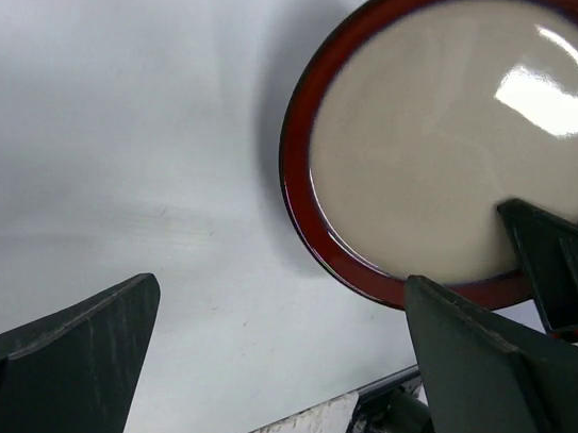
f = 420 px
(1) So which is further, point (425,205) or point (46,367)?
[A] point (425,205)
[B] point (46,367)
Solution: A
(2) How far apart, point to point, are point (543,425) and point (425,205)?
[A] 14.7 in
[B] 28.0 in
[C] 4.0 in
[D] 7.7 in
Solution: D
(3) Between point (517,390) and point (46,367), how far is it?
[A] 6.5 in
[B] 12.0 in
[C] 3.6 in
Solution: C
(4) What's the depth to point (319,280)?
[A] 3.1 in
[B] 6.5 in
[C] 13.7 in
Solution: C
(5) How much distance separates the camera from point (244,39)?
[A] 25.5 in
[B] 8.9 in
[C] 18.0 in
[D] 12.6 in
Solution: B
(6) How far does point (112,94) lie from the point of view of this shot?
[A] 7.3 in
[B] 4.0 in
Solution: A
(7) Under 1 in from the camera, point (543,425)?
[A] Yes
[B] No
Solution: B
